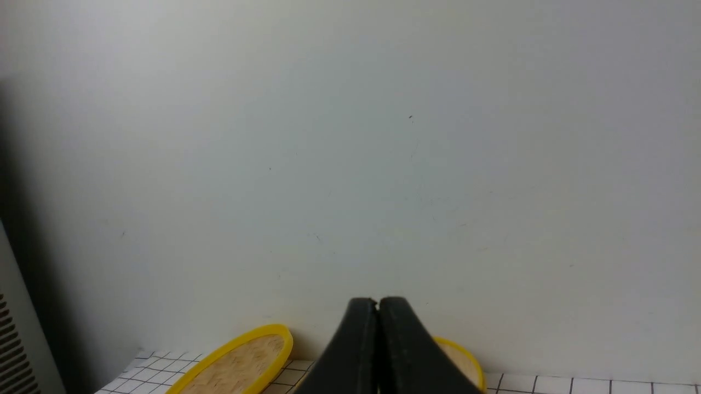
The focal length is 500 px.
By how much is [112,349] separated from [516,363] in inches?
31.25

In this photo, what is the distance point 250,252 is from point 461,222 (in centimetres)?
34.4

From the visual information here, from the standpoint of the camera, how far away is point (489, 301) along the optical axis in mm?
671

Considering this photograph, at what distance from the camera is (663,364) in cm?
61.8

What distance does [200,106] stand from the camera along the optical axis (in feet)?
2.40

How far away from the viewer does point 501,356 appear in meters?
0.69

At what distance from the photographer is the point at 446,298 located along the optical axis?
69.2 cm

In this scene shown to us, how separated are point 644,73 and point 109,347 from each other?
1.04 metres

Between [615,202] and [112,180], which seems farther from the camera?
[112,180]

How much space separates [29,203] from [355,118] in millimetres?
700

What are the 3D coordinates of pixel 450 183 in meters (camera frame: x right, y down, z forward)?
(0.114, -0.029, 0.634)

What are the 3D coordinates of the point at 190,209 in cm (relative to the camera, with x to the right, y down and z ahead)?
(-27.5, 0.6, 80.5)

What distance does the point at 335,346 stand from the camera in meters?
0.09

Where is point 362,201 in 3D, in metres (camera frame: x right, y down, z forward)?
(0.002, -0.007, 0.688)

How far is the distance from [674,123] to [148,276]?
32.73 inches

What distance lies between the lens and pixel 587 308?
0.63m

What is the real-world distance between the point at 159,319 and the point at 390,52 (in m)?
0.66

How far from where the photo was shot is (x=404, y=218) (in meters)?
0.67

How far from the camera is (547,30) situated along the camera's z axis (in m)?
0.53

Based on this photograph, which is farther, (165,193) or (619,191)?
(165,193)

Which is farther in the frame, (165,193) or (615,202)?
(165,193)
